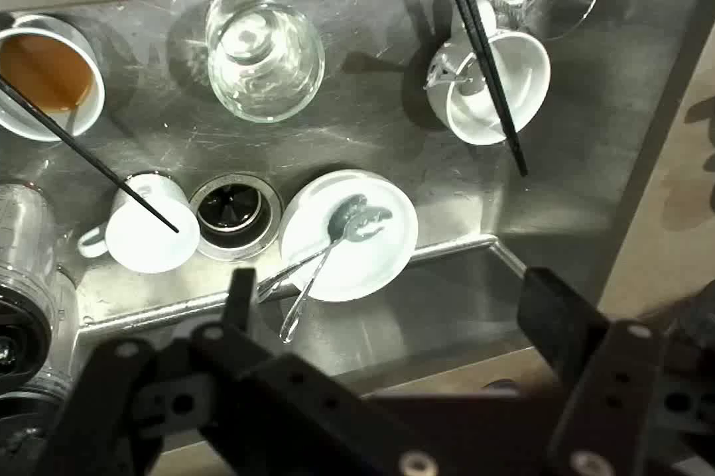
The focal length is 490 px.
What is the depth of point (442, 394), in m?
0.55
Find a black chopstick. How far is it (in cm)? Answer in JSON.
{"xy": [52, 125], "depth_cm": 42.9}
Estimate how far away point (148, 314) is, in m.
0.66
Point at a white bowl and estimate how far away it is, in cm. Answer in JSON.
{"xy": [388, 258], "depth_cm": 64.6}
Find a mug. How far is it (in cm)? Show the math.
Location: (155, 252)
Edges: (112, 205), (183, 263)
Size in the image = √((183 - 112)² + (263 - 205)²) = 92 px
Real size ≈ 9.8 cm
Depth = focal length · real size / size in the image = 490 · 9.8 / 92 = 52.2 cm
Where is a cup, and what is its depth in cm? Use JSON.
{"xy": [22, 125], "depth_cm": 43.9}
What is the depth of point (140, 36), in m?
0.47
